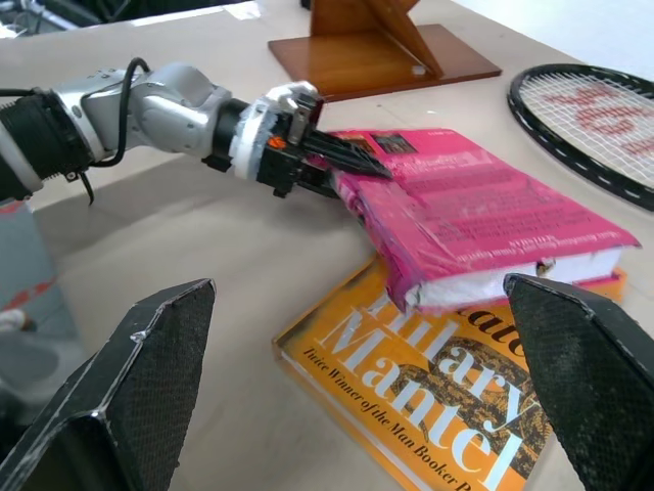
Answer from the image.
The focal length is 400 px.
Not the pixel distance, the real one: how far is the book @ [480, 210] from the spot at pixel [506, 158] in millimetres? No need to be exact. 183 millimeters.
